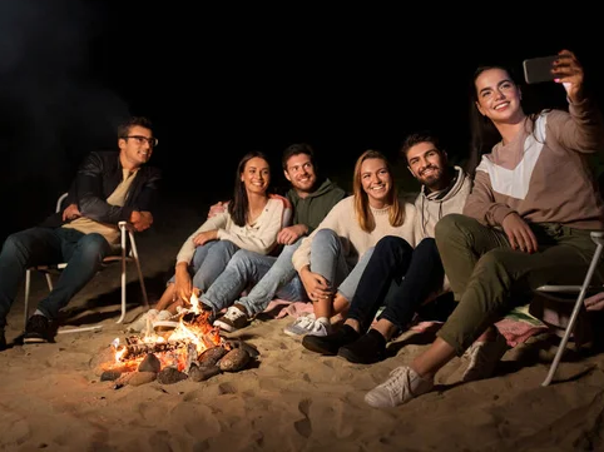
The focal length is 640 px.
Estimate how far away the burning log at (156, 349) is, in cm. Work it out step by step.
Edge pixels: (123, 353), (183, 343)
Actual size ≈ 31.8 cm
Size in the image = √((183 − 123)² + (353 − 343)²) = 61 px
Distance from the camera = focal length × actual size ÷ size in the image = 640 × 31.8 ÷ 61 = 333.6 cm
